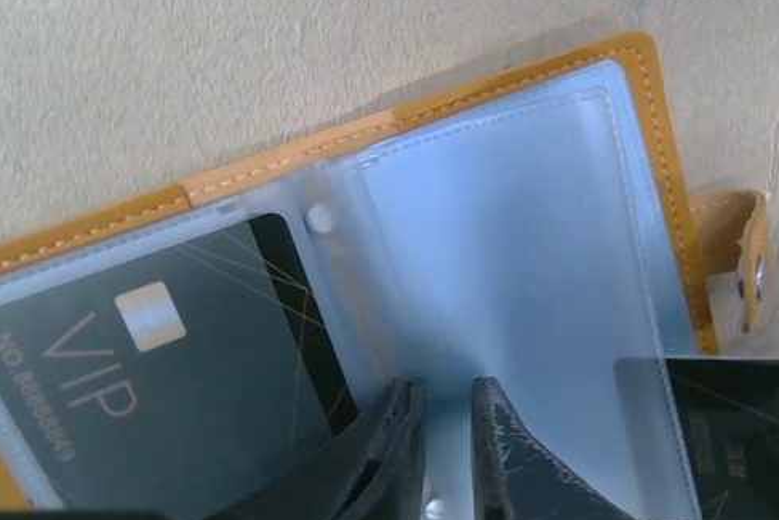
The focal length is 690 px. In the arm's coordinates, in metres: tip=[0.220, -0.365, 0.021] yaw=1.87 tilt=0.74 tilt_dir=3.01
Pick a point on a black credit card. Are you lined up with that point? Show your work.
Black credit card: pixel (163, 367)
Spot straight below the gripper: (446, 394)
Error right in the picture ≈ -0.055 m
Error up in the picture ≈ 0.010 m
Picture right, in the arm's axes = (cos(yaw), sin(yaw)) = (cos(1.87), sin(1.87)) = (-0.295, 0.956)
Picture up, in the arm's axes = (-sin(yaw), cos(yaw)) = (-0.956, -0.295)
Move = error right * picture right + error up * picture up = -0.055 * (-0.295, 0.956) + 0.010 * (-0.956, -0.295) = (0.007, -0.056) m
Target = tip + move = (0.220, -0.365) + (0.007, -0.056) = (0.227, -0.421) m
Distance to move = sqrt(0.007^2 + (-0.056)^2) = 0.056 m
Lined up (within 0.02 m)? 0.056 >= 0.02, so no
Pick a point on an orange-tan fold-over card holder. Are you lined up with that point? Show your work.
Orange-tan fold-over card holder: pixel (469, 236)
Spot straight below the gripper: (446, 394)
Error right in the picture ≈ 0.005 m
Error up in the picture ≈ 0.034 m
Picture right, in the arm's axes = (cos(yaw), sin(yaw)) = (cos(1.87), sin(1.87)) = (-0.295, 0.956)
Picture up, in the arm's axes = (-sin(yaw), cos(yaw)) = (-0.956, -0.295)
Move = error right * picture right + error up * picture up = 0.005 * (-0.295, 0.956) + 0.034 * (-0.956, -0.295) = (-0.034, -0.005) m
Target = tip + move = (0.220, -0.365) + (-0.034, -0.005) = (0.186, -0.370) m
Distance to move = sqrt((-0.034)^2 + (-0.005)^2) = 0.034 m
Lined up (within 0.02 m)? 0.034 >= 0.02, so no
